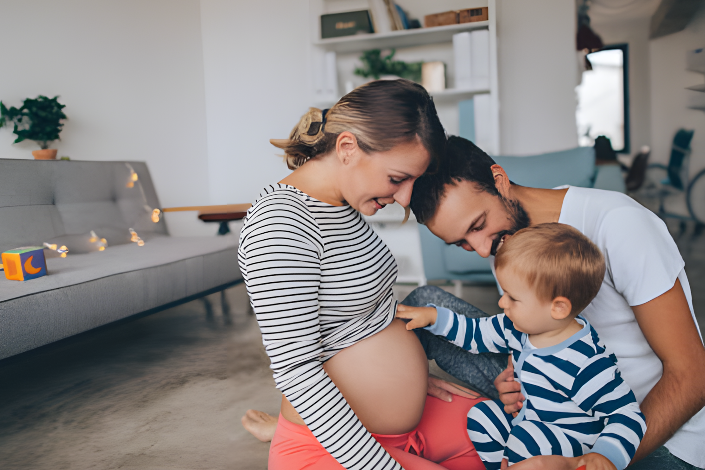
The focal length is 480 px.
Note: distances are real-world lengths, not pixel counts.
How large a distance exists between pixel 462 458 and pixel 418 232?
1.83m

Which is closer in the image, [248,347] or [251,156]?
[248,347]

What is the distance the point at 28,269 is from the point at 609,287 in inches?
71.1

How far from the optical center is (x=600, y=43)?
22.9ft

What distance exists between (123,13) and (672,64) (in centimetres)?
630

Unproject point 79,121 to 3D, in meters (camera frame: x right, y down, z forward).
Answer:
(-1.80, -0.76, 3.26)

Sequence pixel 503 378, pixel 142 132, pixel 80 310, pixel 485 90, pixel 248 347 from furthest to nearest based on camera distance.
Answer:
pixel 142 132
pixel 485 90
pixel 248 347
pixel 80 310
pixel 503 378

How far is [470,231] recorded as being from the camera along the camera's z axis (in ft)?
3.11

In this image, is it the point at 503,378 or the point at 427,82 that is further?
the point at 427,82

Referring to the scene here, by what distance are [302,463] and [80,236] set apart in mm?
2099

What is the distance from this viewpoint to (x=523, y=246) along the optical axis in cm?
78

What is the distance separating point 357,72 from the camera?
11.3 feet

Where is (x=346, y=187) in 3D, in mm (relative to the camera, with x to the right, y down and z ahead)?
(-10, -78, 792)

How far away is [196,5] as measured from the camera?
4.24 metres

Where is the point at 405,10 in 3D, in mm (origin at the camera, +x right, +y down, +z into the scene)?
(403, -1690, 3569)

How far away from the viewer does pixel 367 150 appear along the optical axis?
76 centimetres

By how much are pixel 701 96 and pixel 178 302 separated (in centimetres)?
552

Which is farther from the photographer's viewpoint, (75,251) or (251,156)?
(251,156)

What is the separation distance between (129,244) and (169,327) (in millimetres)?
518

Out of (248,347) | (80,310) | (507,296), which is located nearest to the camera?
(507,296)

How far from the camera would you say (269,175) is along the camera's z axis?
13.7 feet

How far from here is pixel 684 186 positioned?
538 cm

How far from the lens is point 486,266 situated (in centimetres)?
235
